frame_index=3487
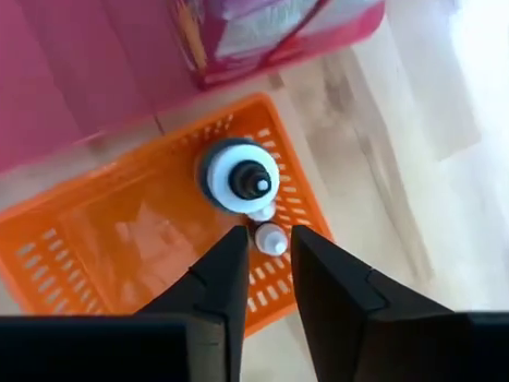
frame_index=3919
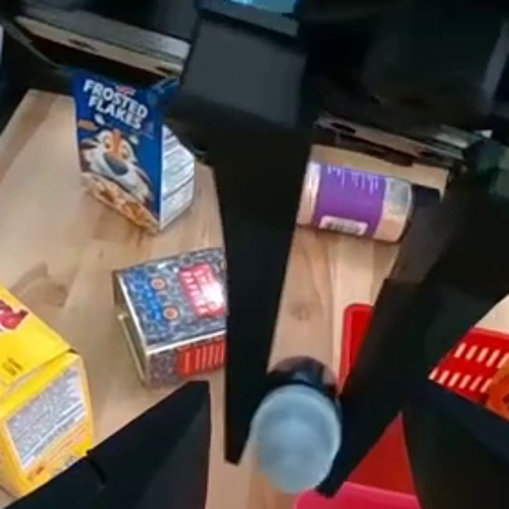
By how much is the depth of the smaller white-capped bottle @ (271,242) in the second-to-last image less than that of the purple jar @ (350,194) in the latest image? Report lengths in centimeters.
22.5 cm.

